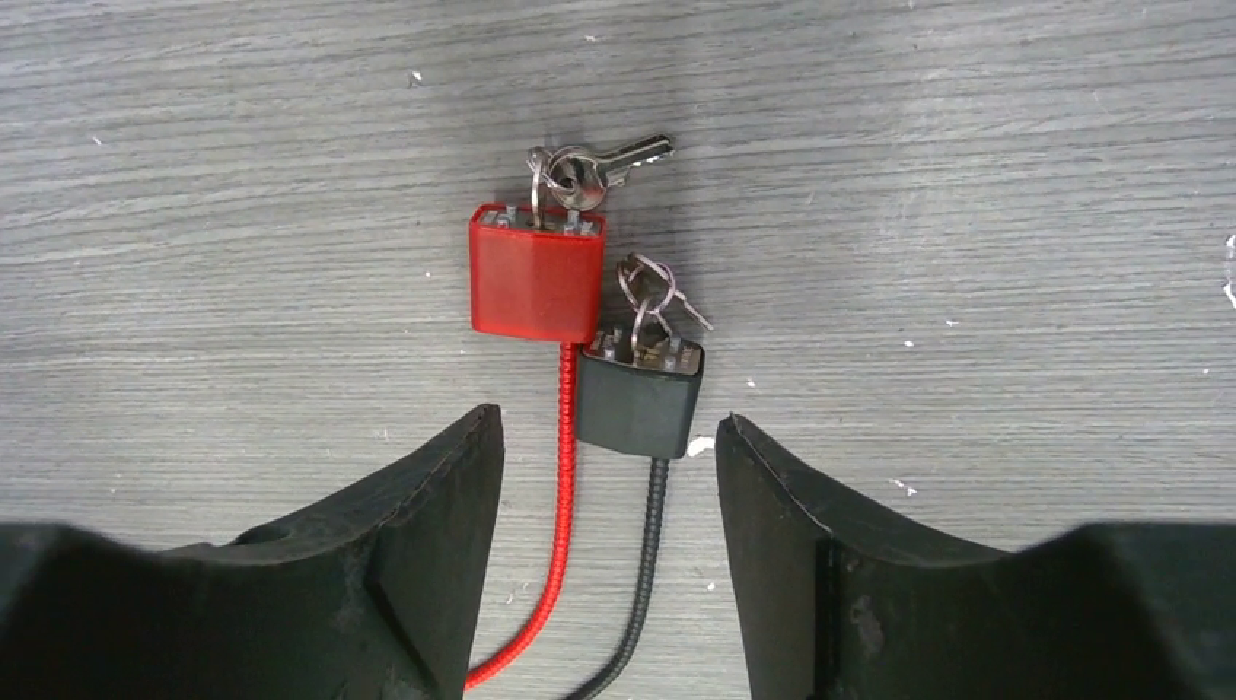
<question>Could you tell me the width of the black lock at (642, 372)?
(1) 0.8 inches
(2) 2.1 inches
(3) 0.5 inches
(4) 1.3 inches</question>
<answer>(4) 1.3 inches</answer>
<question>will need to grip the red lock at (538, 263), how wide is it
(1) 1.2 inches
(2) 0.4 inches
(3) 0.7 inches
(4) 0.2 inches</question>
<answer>(1) 1.2 inches</answer>
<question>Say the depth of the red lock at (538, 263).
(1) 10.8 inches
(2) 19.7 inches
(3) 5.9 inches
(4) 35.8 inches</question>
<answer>(3) 5.9 inches</answer>
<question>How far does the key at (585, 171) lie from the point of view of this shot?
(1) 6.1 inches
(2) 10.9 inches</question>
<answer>(1) 6.1 inches</answer>
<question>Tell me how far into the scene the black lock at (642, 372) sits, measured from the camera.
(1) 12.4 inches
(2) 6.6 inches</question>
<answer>(2) 6.6 inches</answer>
